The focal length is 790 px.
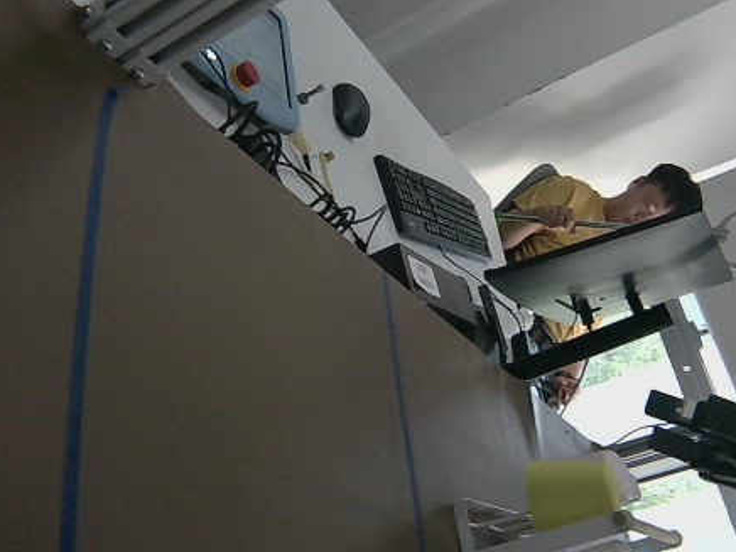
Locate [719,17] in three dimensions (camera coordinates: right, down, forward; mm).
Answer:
(1069, -785, 2338)

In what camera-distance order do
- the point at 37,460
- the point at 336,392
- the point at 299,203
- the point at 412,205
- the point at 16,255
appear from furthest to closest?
the point at 412,205 > the point at 299,203 > the point at 336,392 > the point at 16,255 > the point at 37,460

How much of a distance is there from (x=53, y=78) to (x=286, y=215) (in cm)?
30.8

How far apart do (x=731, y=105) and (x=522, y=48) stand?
0.831 m

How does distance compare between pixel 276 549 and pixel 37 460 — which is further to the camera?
pixel 276 549

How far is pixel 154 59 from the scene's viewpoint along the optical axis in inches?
24.61

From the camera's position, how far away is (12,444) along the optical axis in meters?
0.449

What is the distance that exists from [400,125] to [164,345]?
99.5 cm

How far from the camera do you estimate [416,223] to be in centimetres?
129.8

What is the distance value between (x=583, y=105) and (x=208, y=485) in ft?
7.786

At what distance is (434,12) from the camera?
2632 mm

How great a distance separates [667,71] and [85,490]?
249.2 cm

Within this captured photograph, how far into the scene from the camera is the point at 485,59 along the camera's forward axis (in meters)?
2.492

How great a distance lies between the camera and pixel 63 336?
509 mm

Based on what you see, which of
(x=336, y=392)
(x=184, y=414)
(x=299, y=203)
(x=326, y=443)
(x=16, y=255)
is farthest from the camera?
(x=299, y=203)

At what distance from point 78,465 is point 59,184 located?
0.193 meters

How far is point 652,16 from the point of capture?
7.599 ft

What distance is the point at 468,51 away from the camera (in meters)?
2.527

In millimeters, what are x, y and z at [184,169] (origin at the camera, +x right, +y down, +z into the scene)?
(-160, -93, 694)

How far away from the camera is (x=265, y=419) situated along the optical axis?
685 mm

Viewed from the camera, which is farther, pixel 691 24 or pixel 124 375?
pixel 691 24

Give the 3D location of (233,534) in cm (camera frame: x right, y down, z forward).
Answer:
(-9.9, 19.2, 58.8)

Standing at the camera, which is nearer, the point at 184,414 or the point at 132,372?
the point at 132,372
